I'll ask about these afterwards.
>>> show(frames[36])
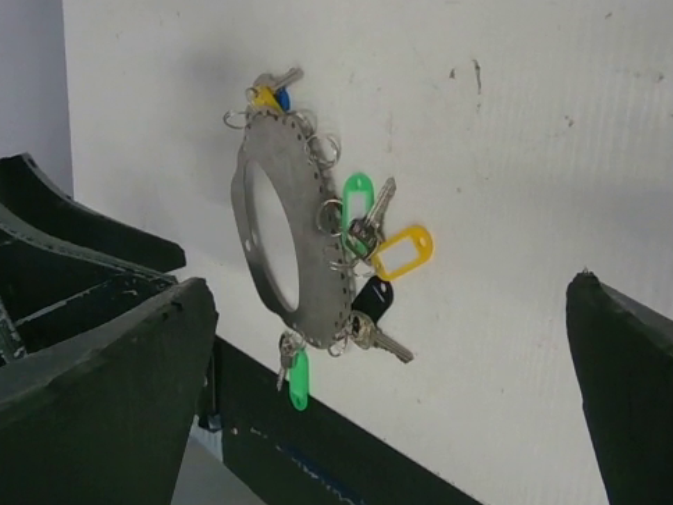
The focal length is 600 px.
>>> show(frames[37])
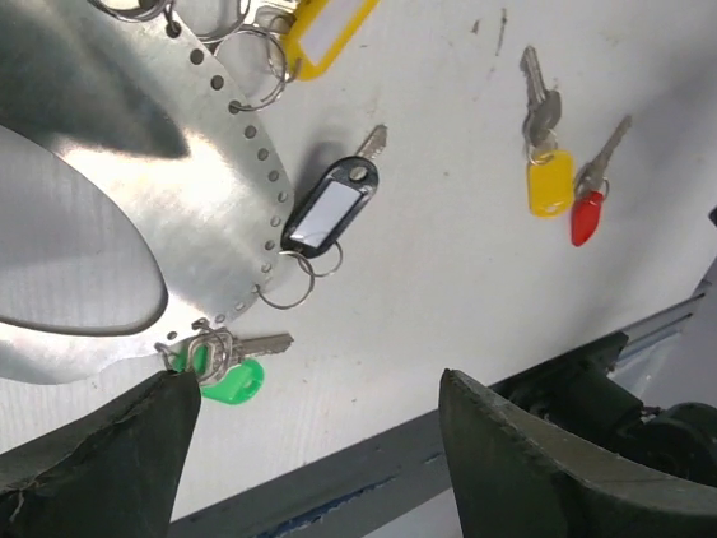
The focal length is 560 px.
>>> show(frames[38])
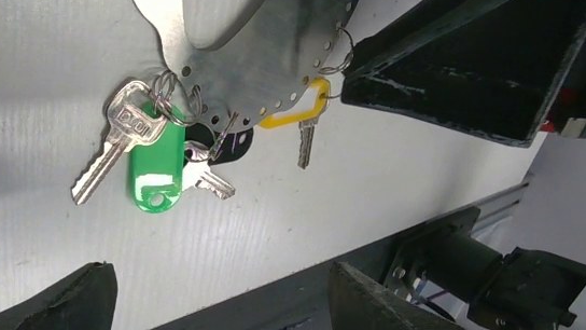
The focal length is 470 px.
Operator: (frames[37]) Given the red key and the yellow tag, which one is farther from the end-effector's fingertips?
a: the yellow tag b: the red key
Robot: b
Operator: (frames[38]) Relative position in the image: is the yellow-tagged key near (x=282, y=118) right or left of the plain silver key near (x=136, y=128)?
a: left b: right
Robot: b
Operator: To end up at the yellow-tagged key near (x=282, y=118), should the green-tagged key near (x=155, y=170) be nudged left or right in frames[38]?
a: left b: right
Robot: b
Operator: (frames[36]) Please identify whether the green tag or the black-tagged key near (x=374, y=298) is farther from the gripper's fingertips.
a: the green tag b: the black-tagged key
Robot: a
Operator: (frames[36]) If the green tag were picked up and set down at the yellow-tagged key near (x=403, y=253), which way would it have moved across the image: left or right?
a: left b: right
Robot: b
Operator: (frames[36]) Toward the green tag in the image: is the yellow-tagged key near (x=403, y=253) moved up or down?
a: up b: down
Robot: b
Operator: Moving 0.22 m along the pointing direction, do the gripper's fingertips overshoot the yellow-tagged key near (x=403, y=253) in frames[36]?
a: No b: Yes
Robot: b
